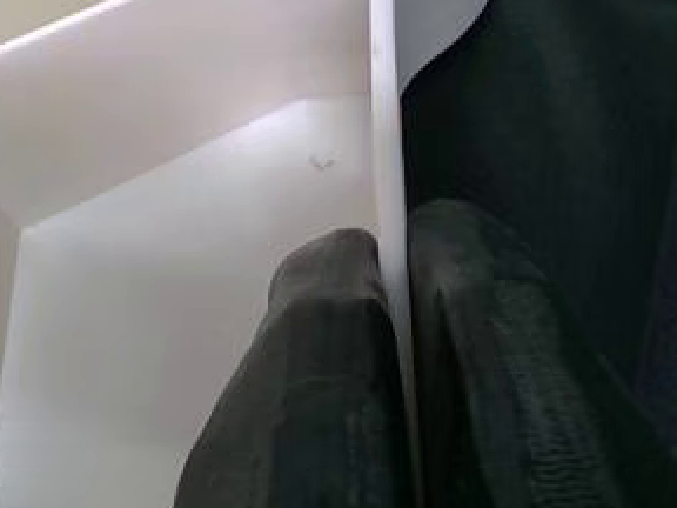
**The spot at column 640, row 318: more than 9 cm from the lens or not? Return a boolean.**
True

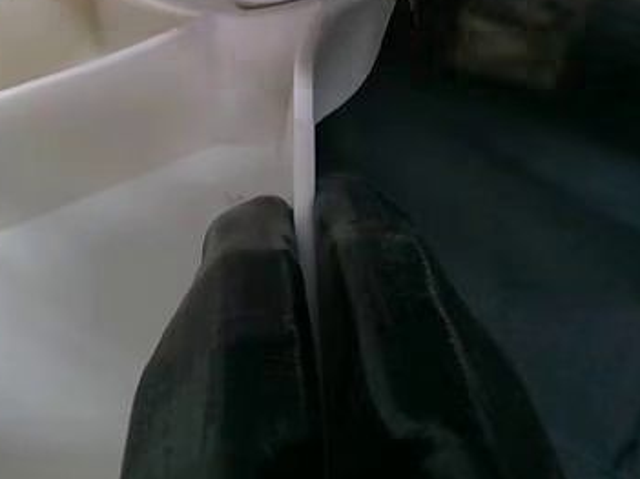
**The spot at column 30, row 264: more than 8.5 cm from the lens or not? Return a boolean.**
True

